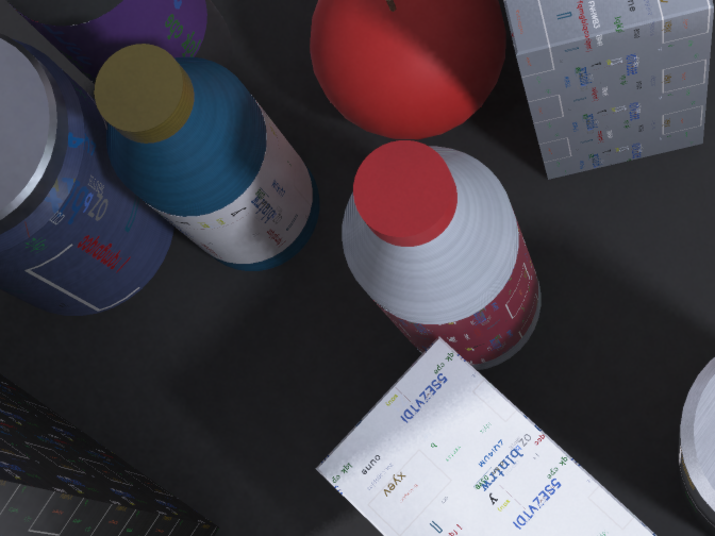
The vector from the jar at (12, 174) to the spot at pixel (441, 282) has a length of 15 centimeters.
The depth at the spot at pixel (460, 187) is 50 centimeters.
Seen from the camera, the spot at pixel (149, 424) lies at a depth of 66 centimeters.
